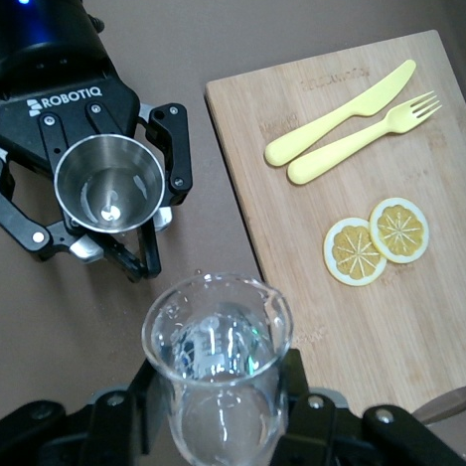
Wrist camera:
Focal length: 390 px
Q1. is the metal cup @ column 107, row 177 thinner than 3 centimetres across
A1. no

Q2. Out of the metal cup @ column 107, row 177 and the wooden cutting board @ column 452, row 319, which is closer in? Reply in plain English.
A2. Depth-wise, of the metal cup @ column 107, row 177 and the wooden cutting board @ column 452, row 319, the nearer is the metal cup.

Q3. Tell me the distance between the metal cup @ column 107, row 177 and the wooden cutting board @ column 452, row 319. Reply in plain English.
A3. The actual distance between the metal cup @ column 107, row 177 and the wooden cutting board @ column 452, row 319 is close to 309 millimetres.

